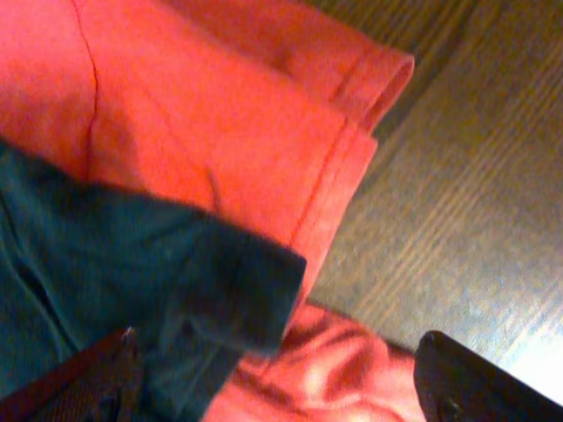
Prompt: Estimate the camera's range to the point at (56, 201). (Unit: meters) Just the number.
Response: 0.153

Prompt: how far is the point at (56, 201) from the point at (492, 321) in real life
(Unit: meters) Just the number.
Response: 0.177

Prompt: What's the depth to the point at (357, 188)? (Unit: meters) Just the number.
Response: 0.156

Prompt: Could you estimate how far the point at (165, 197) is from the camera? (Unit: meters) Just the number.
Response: 0.155

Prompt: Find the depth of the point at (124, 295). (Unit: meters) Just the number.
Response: 0.144

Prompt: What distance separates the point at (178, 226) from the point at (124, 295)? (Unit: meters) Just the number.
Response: 0.033

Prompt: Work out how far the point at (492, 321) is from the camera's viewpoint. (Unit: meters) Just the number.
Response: 0.144

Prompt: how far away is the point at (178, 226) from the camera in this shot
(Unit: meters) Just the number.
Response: 0.147

